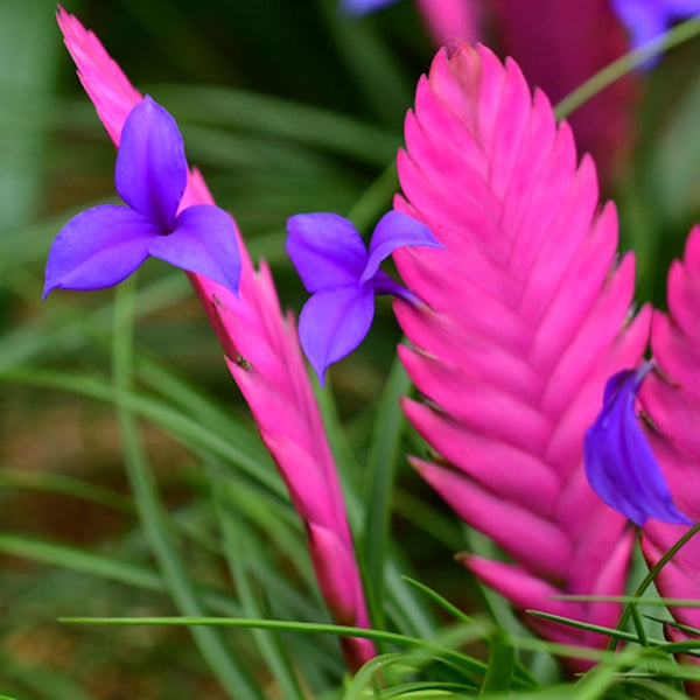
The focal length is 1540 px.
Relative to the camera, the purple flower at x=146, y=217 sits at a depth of thirty-four centimetres.
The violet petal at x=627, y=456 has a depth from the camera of thirty-three centimetres.
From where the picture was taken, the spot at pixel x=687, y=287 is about thirty-five centimetres away.
